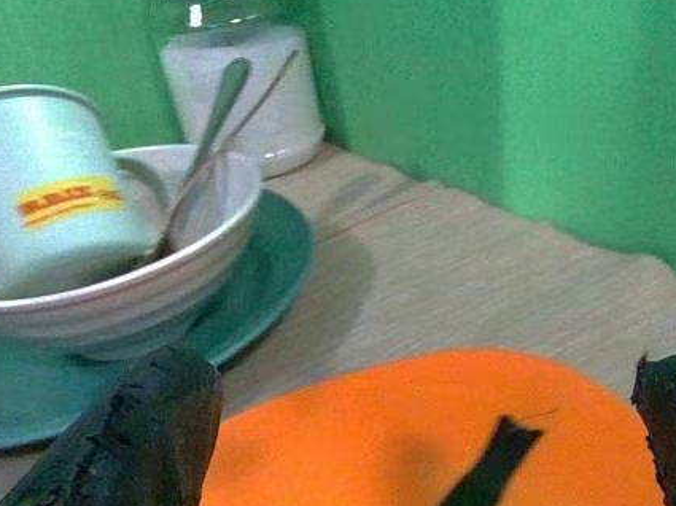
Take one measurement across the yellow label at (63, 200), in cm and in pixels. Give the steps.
Real size ≈ 4.0 cm
Opposite edges: (19, 211), (116, 188)
Size in the image = sqrt((116 - 19)^2 + (211 - 188)^2) = 100 px
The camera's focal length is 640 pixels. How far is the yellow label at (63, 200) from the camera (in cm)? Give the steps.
Depth = focal length * real size / size in the image = 640 * 4.0 / 100 = 25.6 cm
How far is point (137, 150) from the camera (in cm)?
32.3
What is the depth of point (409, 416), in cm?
24.4
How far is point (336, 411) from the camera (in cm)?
24.8
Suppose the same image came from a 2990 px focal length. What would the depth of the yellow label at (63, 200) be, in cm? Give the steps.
Depth = focal length * real size / size in the image = 2990 * 4.0 / 100 = 119.6 cm
